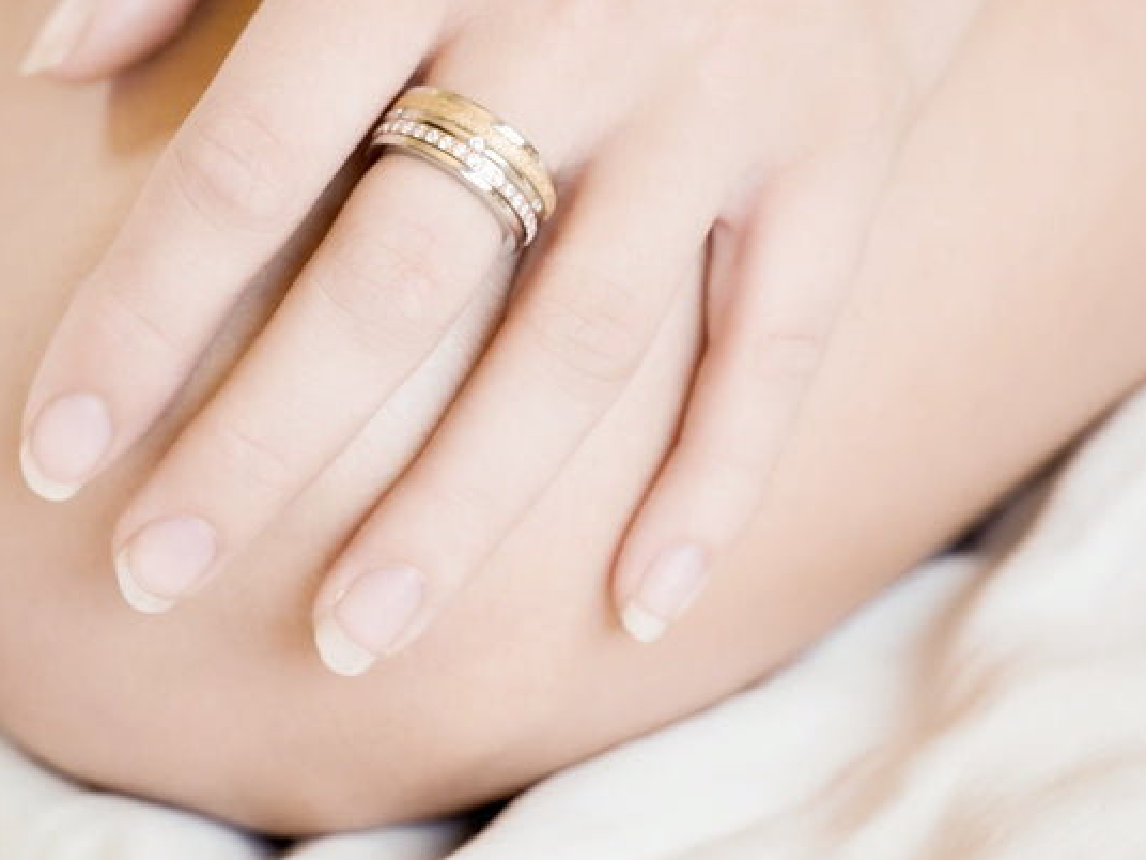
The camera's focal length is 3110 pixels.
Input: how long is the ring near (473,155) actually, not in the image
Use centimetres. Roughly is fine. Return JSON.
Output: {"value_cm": 2}
